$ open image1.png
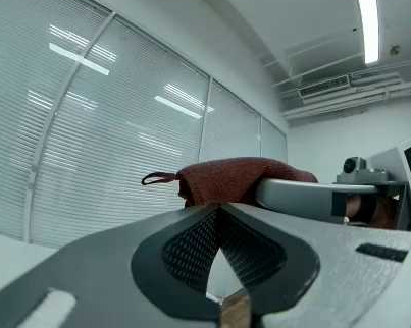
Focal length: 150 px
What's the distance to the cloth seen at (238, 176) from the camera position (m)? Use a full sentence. The estimated depth of the cloth seen at (238, 176) from the camera is 0.13 m.
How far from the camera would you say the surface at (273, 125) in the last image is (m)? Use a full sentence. Relative to the camera, the surface at (273, 125) in the last image sits at a depth of 2.32 m.
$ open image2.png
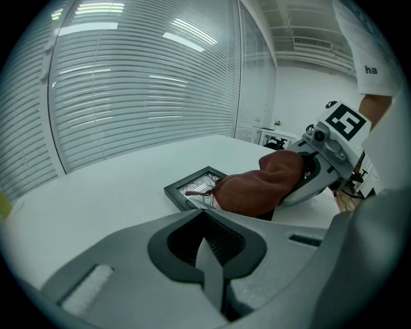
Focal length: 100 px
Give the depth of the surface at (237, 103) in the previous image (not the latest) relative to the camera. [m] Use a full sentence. The z-distance from the camera to the surface at (237, 103) in the previous image (not the latest) is 1.71 m.
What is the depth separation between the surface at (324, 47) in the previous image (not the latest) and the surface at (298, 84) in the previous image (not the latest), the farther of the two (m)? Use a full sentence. With the surface at (324, 47) in the previous image (not the latest) set to zero depth, the surface at (298, 84) in the previous image (not the latest) sits at 0.90 m.
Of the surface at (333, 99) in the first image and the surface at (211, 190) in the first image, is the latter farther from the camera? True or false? false
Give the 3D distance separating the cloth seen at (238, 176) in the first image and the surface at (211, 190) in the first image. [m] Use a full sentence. Between the cloth seen at (238, 176) in the first image and the surface at (211, 190) in the first image, the distance is 0.03 m.
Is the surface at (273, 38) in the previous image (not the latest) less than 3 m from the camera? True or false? true
